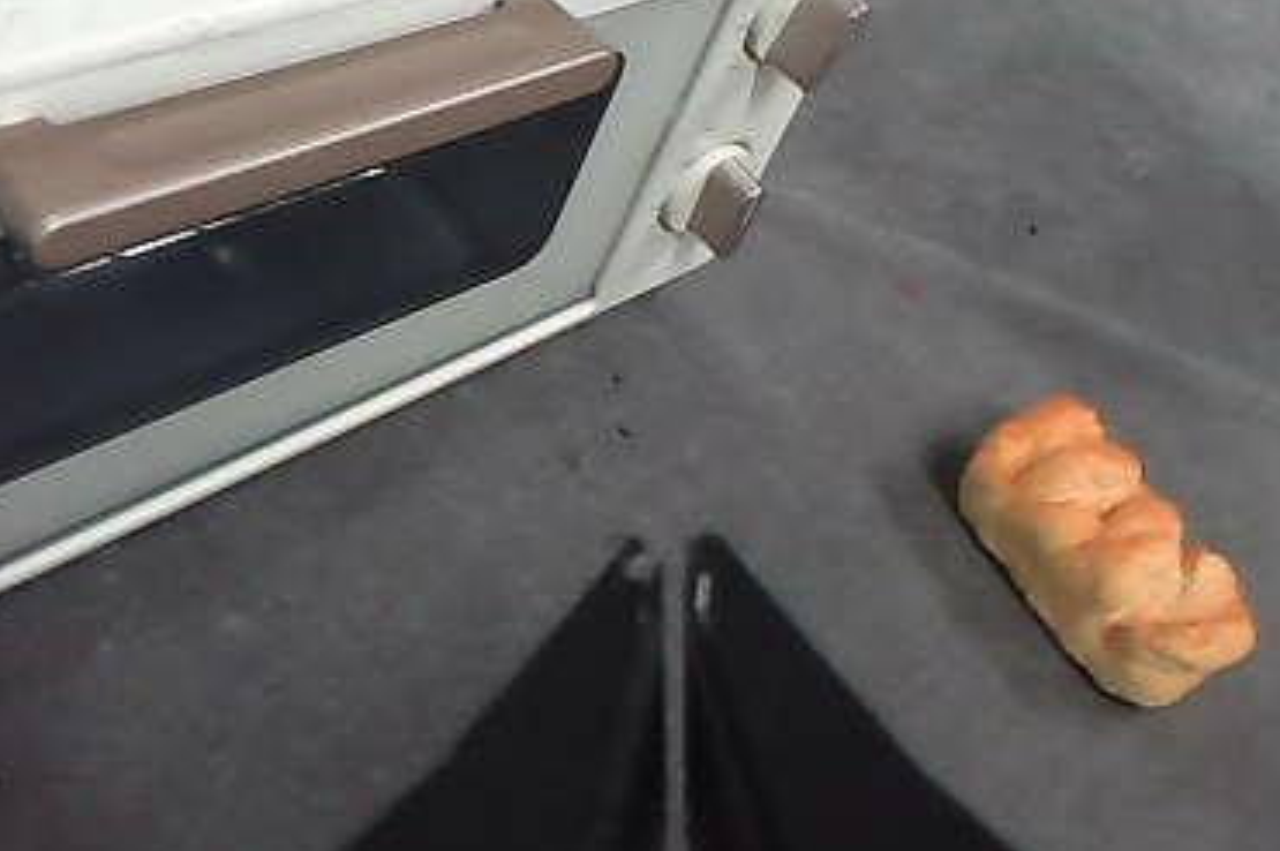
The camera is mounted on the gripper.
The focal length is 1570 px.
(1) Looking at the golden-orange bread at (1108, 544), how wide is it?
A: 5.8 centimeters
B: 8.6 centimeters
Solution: A
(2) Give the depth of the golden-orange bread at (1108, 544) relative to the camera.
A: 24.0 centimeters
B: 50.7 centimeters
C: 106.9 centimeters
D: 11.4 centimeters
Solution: B
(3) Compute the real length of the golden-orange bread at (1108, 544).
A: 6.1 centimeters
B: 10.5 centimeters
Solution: B
